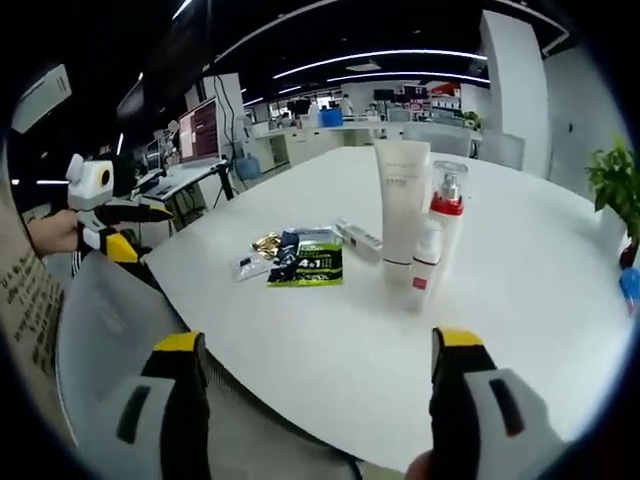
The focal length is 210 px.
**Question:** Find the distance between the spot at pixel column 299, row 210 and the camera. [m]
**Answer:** Approximately 0.514 m.

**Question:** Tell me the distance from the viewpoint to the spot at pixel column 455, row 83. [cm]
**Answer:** Approximately 321.9 cm.

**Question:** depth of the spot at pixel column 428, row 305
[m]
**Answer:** Approximately 0.234 m.

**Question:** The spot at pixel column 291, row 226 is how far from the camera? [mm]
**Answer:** Approximately 454 mm.

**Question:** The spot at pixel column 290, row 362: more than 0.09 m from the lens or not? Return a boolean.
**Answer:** True

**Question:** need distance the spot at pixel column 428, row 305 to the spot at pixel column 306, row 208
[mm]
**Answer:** Approximately 368 mm.

